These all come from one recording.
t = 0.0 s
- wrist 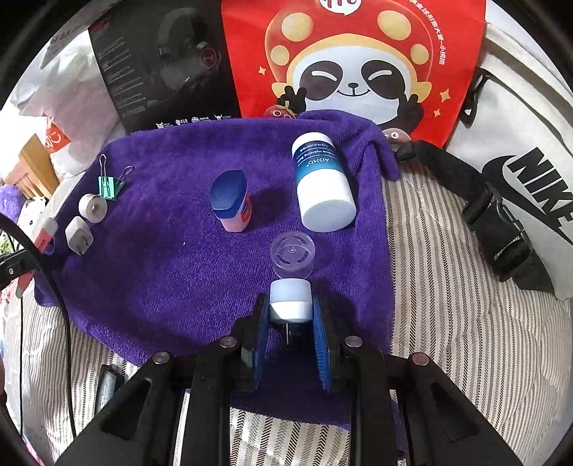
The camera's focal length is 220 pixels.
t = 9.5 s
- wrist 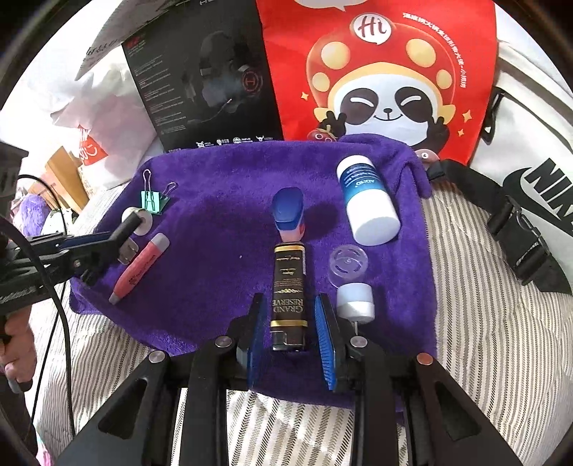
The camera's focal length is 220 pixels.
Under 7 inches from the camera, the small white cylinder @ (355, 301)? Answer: yep
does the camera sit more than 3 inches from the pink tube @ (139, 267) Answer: yep
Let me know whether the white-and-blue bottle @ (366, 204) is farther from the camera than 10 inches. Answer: nope
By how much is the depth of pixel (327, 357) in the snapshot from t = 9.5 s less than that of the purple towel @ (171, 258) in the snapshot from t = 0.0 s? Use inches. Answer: 2.7
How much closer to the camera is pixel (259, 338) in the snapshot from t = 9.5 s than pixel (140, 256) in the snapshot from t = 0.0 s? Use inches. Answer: 2.5
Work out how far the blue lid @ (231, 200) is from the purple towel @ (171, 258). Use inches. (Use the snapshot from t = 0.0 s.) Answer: 2.6
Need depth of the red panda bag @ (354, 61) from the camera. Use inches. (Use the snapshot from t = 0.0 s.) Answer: 5.1
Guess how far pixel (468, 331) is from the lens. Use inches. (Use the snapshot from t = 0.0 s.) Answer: 4.4
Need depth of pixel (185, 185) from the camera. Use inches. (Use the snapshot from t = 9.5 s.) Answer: 9.8
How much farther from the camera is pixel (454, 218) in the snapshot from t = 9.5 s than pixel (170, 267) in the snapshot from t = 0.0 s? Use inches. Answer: 1.2
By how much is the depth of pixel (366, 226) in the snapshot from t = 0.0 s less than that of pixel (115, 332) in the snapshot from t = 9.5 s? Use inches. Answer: 1.0
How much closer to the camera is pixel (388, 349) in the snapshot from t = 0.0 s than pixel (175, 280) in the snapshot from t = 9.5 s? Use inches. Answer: 3.4
